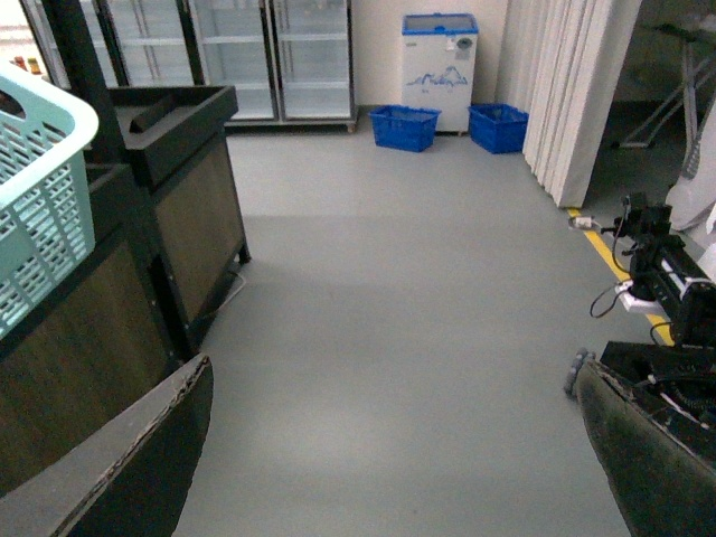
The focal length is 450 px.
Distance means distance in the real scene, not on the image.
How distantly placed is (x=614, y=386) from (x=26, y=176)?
1.445 ft

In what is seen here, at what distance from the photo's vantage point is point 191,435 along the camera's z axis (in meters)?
0.088

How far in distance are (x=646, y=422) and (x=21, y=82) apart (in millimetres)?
524

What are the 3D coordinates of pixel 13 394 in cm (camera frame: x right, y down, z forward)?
(-53.6, 18.8, 68.8)

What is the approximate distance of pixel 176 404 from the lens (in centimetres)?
8.1

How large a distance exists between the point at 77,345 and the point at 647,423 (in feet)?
3.205

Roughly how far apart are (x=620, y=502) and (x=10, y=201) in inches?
17.51

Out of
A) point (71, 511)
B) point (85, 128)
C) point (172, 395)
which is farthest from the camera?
point (85, 128)

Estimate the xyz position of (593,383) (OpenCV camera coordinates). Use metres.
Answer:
(0.050, 0.023, 0.094)

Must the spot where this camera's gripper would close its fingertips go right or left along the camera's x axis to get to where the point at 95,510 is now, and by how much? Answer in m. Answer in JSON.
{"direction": "left", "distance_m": 0.045}

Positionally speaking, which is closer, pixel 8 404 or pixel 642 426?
pixel 642 426

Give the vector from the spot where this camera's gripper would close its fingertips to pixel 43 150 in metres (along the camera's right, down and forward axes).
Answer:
(-0.313, -0.142, 0.327)

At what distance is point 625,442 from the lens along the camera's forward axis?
0.084 metres

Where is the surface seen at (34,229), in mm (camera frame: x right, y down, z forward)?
(-296, -40, 402)

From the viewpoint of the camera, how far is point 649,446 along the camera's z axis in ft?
0.256

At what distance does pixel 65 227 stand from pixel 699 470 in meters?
0.517

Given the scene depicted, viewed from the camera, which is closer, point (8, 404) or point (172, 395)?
point (172, 395)

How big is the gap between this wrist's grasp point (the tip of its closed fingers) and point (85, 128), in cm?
40.5

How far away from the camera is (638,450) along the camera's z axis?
0.080m

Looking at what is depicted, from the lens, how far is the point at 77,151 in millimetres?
382

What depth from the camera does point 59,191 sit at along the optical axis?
15.89 inches

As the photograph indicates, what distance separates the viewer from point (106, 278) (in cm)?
91.7

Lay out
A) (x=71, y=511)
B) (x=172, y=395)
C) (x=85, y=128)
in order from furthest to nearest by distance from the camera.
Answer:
1. (x=85, y=128)
2. (x=172, y=395)
3. (x=71, y=511)

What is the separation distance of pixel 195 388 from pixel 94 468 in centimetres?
2.4

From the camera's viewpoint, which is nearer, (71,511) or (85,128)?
(71,511)

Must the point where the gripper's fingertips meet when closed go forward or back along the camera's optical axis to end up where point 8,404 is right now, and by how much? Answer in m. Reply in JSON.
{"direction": "forward", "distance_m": 0.579}

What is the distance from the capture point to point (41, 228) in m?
0.409
